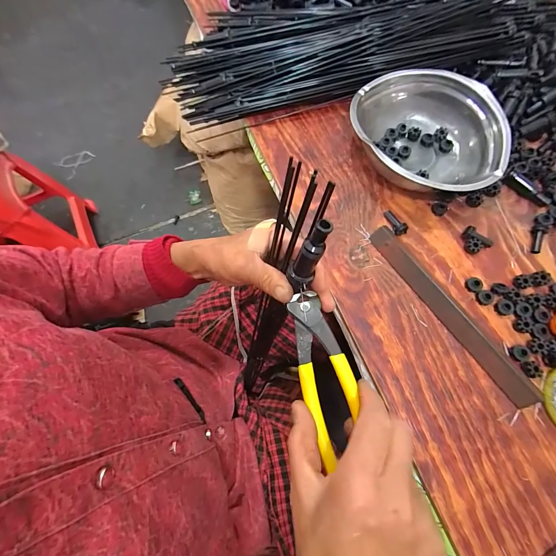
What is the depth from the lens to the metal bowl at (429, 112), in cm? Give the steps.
Opposite edges: (354, 130), (511, 130)
Actual span parallel to the image plane ≈ 22.3 cm
Span in the image = 511 - 354 = 157 px
Focal length ≈ 300 px
Distance from the camera = focal length * actual span / span in the image = 300 * 22.3 / 157 = 42.6 cm
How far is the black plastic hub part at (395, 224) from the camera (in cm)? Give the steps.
Opposite edges: (388, 210), (403, 234)
Actual span parallel to the image plane ≈ 4.0 cm
Span in the image = sqrt((403 - 388)^2 + (234 - 210)^2) = 28 px
Distance from the camera = focal length * actual span / span in the image = 300 * 4.0 / 28 = 42.9 cm
